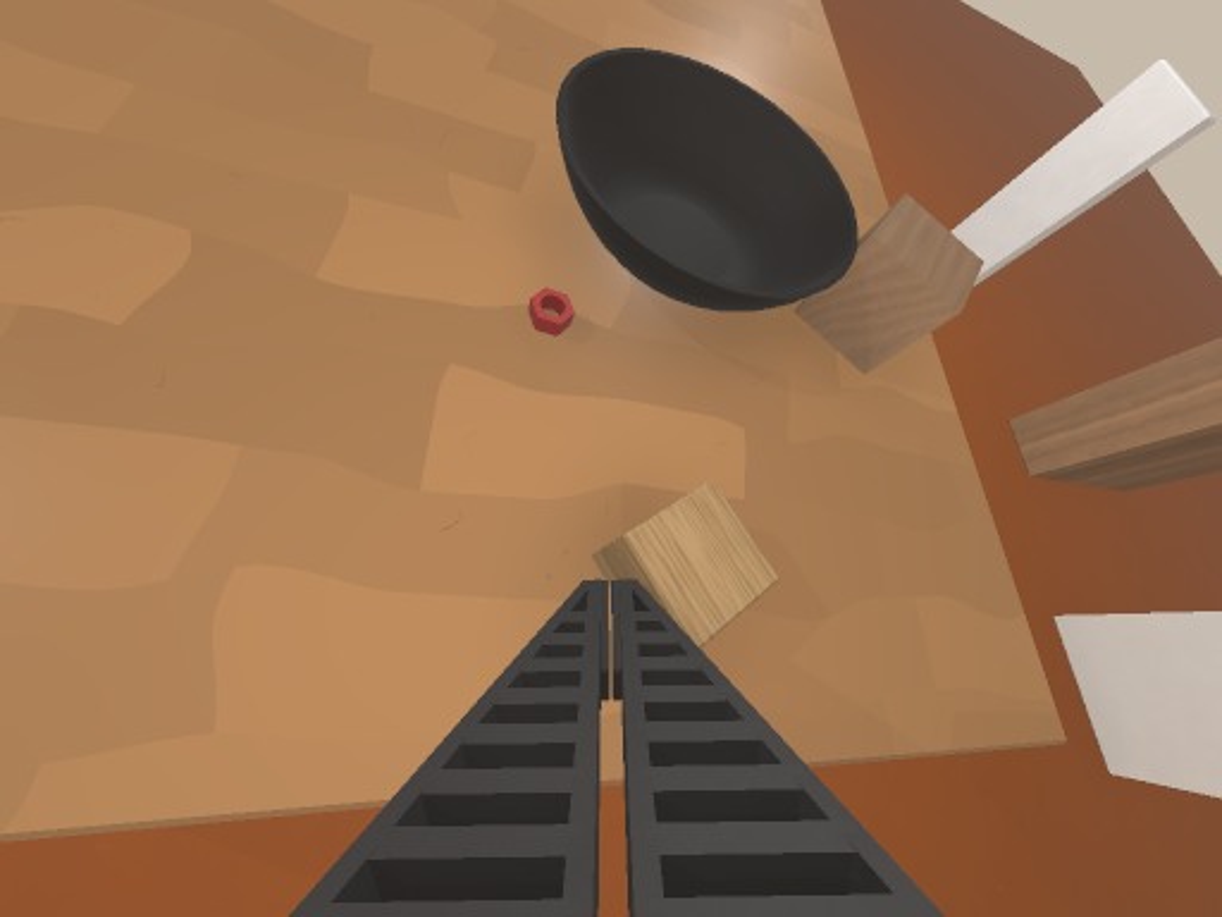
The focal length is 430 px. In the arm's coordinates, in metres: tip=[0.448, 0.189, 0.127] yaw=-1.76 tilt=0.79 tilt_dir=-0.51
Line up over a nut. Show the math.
Nut: pixel (550, 304)
Spot straight below the gripper: (583, 600)
Gap right in the image ~ -0.016 m
Gap up in the image ~ 0.118 m
Image right, in the arm's axes = (cos(yaw), sin(yaw)) = (cos(-1.76), sin(-1.76)) = (-0.188, -0.982)
Image up, in the arm's axes = (-sin(yaw), cos(yaw)) = (0.982, -0.188)
Move = gap right * image right + gap up * image up = -0.016 * (-0.188, -0.982) + 0.118 * (0.982, -0.188) = (0.119, -0.006) m
Target = tip + move = (0.448, 0.189) + (0.119, -0.006) = (0.567, 0.183) m
Distance to move = sqrt(0.119**2 + (-0.006)**2) = 0.119 m
Already lined up (within 0.02 m)? 0.119 >= 0.02, so no
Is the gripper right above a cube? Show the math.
Cube: pixel (693, 562)
Spot straight below the gripper: (583, 600)
Gap right in the image ~ 0.023 m
Gap up in the image ~ 0.007 m
Image right, in the arm's axes = (cos(yaw), sin(yaw)) = (cos(-1.76), sin(-1.76)) = (-0.188, -0.982)
Image up, in the arm's axes = (-sin(yaw), cos(yaw)) = (0.982, -0.188)
Move = gap right * image right + gap up * image up = 0.023 * (-0.188, -0.982) + 0.007 * (0.982, -0.188) = (0.003, -0.024) m
Target = tip + move = (0.448, 0.189) + (0.003, -0.024) = (0.451, 0.165) m
Distance to move = sqrt(0.003**2 + (-0.024)**2) = 0.024 m
Lined up (within 0.02 m)? 0.024 >= 0.02, so no
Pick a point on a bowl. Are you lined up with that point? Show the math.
Bowl: pixel (702, 182)
Spot straight below the gripper: (583, 600)
Gap right in the image ~ 0.063 m
Gap up in the image ~ 0.217 m
Image right, in the arm's axes = (cos(yaw), sin(yaw)) = (cos(-1.76), sin(-1.76)) = (-0.188, -0.982)
Image up, in the arm's axes = (-sin(yaw), cos(yaw)) = (0.982, -0.188)
Move = gap right * image right + gap up * image up = 0.063 * (-0.188, -0.982) + 0.217 * (0.982, -0.188) = (0.201, -0.103) m
Target = tip + move = (0.448, 0.189) + (0.201, -0.103) = (0.649, 0.086) m
Distance to move = sqrt(0.201**2 + (-0.103)**2) = 0.226 m
Lined up (within 0.02 m)? 0.226 >= 0.02, so no
